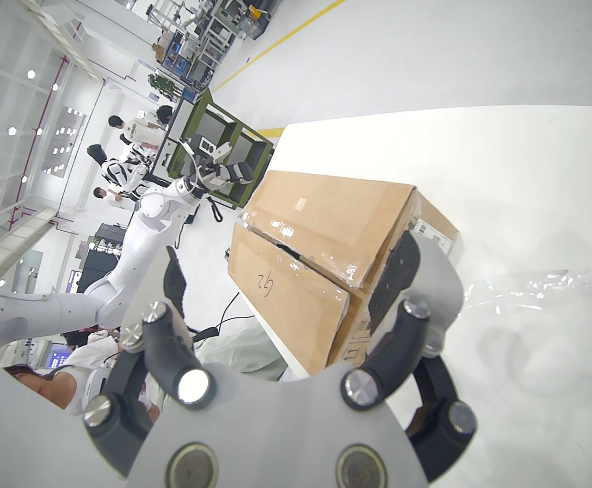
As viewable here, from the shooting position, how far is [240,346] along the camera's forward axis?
83.3 cm

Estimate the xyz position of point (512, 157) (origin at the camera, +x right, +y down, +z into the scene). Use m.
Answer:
(0.308, -0.106, 0.272)

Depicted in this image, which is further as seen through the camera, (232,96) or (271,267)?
(232,96)

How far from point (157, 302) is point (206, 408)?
0.04 meters

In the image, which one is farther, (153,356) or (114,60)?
(114,60)

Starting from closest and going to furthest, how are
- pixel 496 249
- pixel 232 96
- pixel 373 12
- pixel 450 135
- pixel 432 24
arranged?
1. pixel 496 249
2. pixel 450 135
3. pixel 432 24
4. pixel 373 12
5. pixel 232 96

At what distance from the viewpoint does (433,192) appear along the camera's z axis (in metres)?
0.35

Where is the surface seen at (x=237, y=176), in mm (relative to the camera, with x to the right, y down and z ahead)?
(-124, -149, 554)

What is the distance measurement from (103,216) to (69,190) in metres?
1.01

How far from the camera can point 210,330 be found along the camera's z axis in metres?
1.07

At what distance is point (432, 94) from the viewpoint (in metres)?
1.02

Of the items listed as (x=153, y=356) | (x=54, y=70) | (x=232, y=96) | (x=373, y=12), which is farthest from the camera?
(x=54, y=70)

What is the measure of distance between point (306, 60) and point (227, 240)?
196.4cm

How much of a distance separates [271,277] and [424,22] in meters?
1.73

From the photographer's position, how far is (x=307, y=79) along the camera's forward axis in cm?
197.1

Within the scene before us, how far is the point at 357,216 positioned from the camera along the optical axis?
9.86 inches

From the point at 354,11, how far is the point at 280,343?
2.50 metres

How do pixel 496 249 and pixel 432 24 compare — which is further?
pixel 432 24

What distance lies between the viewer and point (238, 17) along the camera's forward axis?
3738mm

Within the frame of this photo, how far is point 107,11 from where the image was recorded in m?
4.49

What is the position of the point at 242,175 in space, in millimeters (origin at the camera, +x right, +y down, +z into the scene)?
(-115, -151, 559)

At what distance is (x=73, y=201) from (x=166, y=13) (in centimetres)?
508.5

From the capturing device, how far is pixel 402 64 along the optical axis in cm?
120.5
